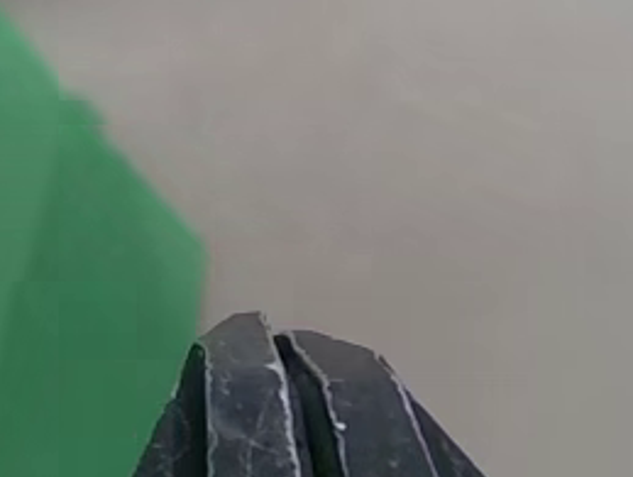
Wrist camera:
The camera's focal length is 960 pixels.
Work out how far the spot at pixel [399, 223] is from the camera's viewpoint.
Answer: Around 19.2 centimeters
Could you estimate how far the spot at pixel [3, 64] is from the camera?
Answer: Around 16.7 centimeters
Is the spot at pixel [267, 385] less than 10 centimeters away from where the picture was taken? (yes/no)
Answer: Yes
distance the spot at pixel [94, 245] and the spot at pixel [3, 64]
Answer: Around 3.6 centimeters
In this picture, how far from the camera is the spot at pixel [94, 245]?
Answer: Around 16.8 centimeters
